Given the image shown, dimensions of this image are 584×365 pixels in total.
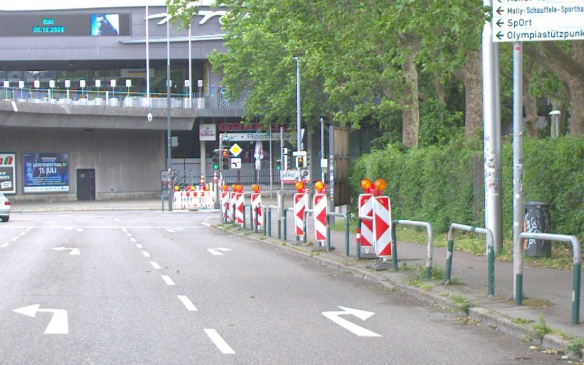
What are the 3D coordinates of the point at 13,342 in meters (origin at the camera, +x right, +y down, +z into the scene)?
(-2.71, 1.54, 17.49)

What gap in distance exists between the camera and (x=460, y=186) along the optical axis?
4638 cm

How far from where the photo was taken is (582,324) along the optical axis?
19.1 m

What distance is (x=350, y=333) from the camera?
19026 mm

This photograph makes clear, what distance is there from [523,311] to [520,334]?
6.92 feet

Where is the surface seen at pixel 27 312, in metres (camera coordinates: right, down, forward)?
(-3.20, 1.56, 21.78)

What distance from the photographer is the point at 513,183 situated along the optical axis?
34.6 m

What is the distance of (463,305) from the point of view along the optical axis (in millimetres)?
23226

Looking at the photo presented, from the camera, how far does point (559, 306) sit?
71.0 ft

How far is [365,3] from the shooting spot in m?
56.2

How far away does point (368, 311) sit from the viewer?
22791 millimetres

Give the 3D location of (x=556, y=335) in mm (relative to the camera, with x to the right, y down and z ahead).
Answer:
(2617, 1501, 17925)

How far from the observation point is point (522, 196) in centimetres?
3971
